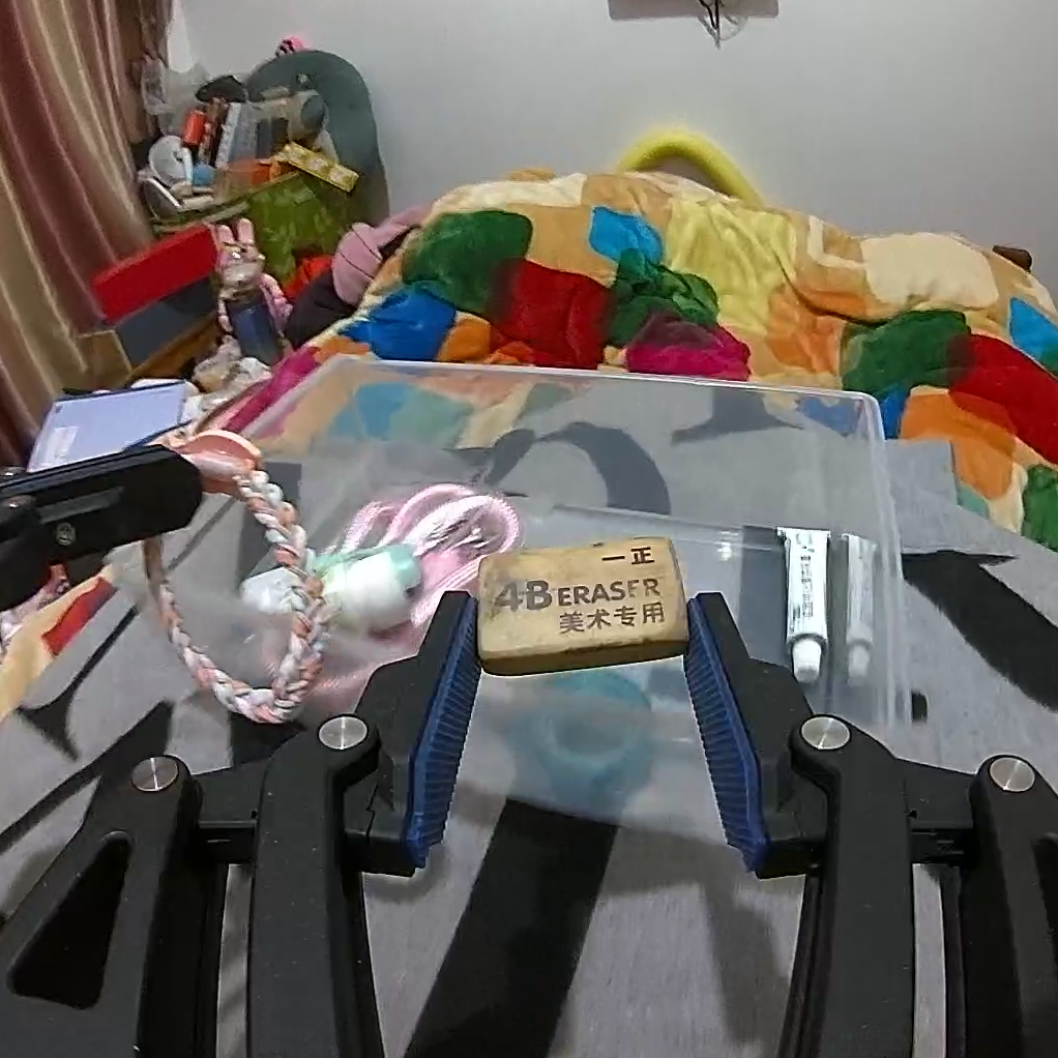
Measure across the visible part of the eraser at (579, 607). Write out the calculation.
Real span ≈ 2.5 cm
Endpoints: (573, 546), (586, 668)
Span in pixels = √((586 − 573)² + (668 − 546)²) = 123 px
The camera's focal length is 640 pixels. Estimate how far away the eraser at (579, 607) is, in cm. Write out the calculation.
Depth = focal length × real span / span in pixels = 640 × 2.5 / 123 = 13.0 cm
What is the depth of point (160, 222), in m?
1.57
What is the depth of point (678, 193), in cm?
82.1
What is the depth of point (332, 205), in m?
1.61
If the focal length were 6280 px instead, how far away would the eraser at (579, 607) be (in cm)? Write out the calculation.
Depth = focal length × real span / span in pixels = 6280 × 2.5 / 123 = 127.6 cm
